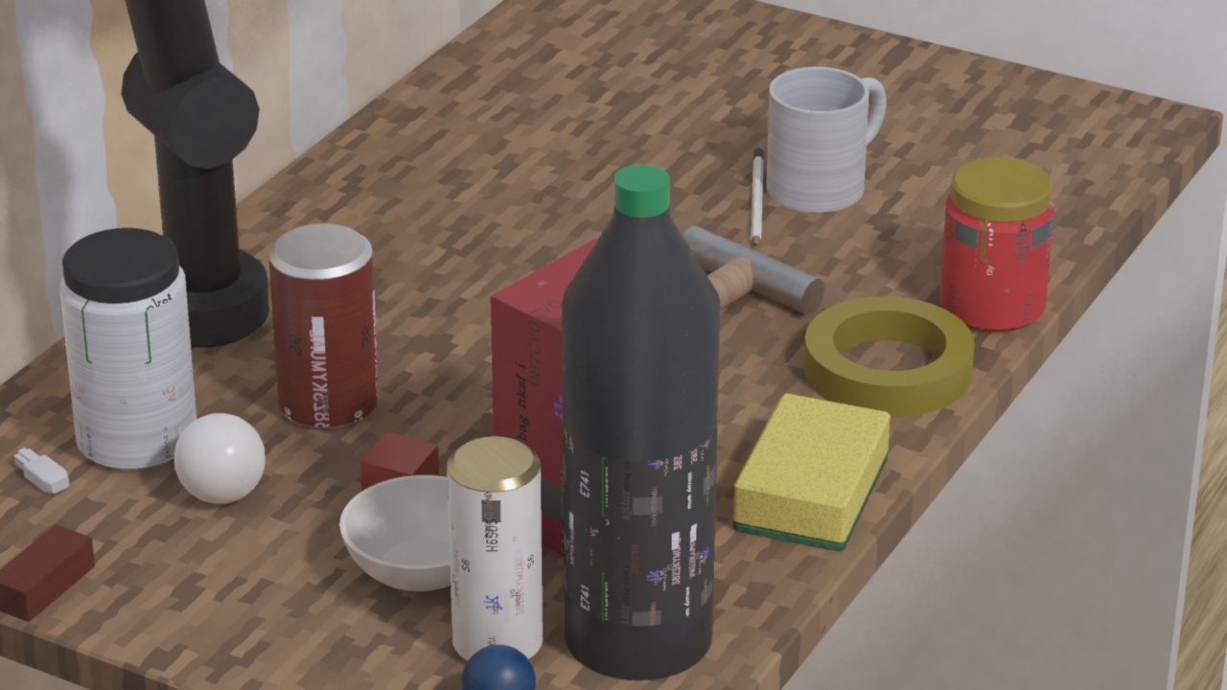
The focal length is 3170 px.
- Which is nearer to us in this shot, the bowl seen at x=402, y=532 or the point at x=252, y=157?
- Of the bowl seen at x=402, y=532 and the point at x=252, y=157, the shallower in depth is the bowl seen at x=402, y=532.
- Find which of the pencil seen at x=757, y=195 and the jar seen at x=127, y=347 lies farther from the camera.
- For the pencil seen at x=757, y=195 versus the jar seen at x=127, y=347, the deeper object is the pencil.
- hey which is further back, the can seen at x=324, y=326 or the point at x=918, y=602
- Ranking the can seen at x=324, y=326 and the point at x=918, y=602 by depth, the farther comes out as the point at x=918, y=602.
- In this image, which is closer: the point at x=477, y=605 or the point at x=217, y=221?
- For the point at x=477, y=605 versus the point at x=217, y=221, closer to the camera is the point at x=477, y=605.
- Need depth of the point at x=99, y=319 from the camera. I need it in centimeters.
- The point at x=99, y=319 appears at a camera distance of 196 cm.
- What's the camera's distance to the point at x=1014, y=256? I need it in centimeters.
- The depth of the point at x=1014, y=256 is 213 cm.
- Can you estimate how far the can seen at x=324, y=326 is from the bowl seen at x=402, y=532? I need it in centimeters.
- The Euclidean distance from the bowl seen at x=402, y=532 to the can seen at x=324, y=326 measures 15 cm.
- quick q: the point at x=392, y=310 under 100 cm from the cam? Write 1 for yes and 0 for no.
- 0
